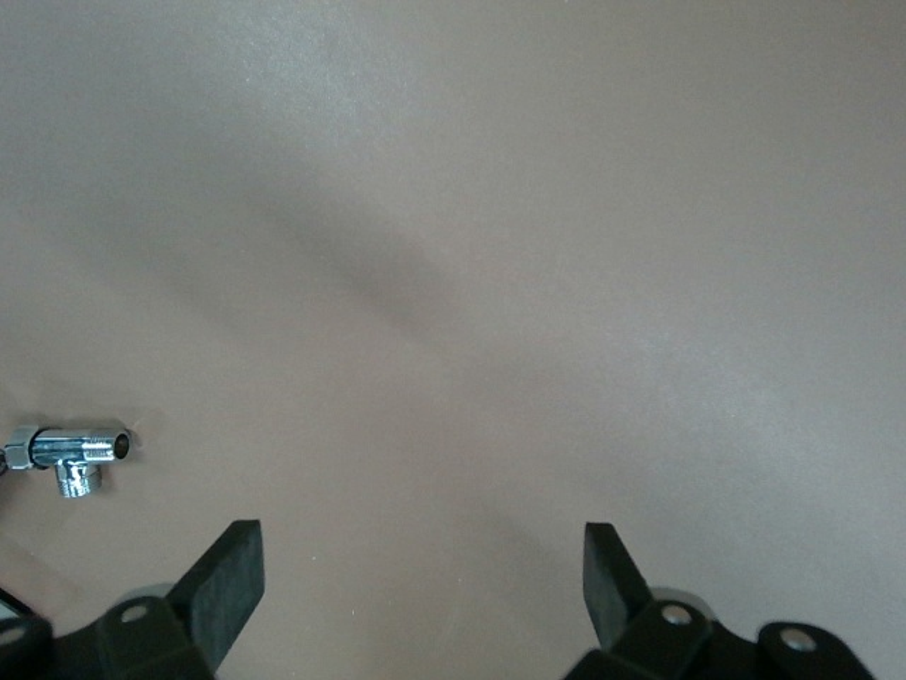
Query: State the lateral offset of the small chrome pipe fitting with respect to the gripper tips. Tell me briefly.
Result: Best guess: 7.8 in left.
Query: how far do I still have to push forward to be even with the small chrome pipe fitting
Tell me briefly.
Result: It's 5.2 in.
